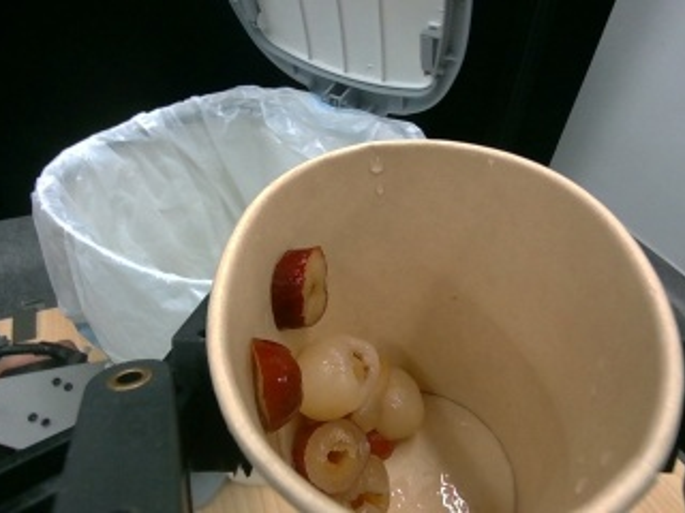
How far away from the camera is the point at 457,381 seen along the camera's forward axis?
0.496ft

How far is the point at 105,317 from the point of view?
232 millimetres

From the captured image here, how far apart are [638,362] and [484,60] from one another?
62.22 inches

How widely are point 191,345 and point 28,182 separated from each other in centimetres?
170.2

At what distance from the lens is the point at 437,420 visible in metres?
0.150

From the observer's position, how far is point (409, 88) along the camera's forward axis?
30.8cm

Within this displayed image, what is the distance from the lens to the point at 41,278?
1.439m

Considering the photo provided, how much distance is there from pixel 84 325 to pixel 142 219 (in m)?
0.092

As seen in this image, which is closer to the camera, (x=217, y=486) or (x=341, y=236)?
(x=341, y=236)

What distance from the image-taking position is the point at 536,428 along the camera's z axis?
11.2 centimetres

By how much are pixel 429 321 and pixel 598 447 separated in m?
0.074

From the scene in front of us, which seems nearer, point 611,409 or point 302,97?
point 611,409

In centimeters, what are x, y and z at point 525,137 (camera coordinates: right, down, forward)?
(60.0, -38.9, 147.9)

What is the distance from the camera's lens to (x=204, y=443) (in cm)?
7.7

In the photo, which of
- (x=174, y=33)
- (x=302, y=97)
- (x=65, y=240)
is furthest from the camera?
(x=174, y=33)

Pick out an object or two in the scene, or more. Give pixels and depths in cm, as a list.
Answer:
- lined bin [127, 214]: 33.2 cm

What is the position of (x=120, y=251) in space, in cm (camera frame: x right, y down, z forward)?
(-15.1, -0.4, 32.9)

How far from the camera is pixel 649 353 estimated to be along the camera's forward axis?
6.9 centimetres
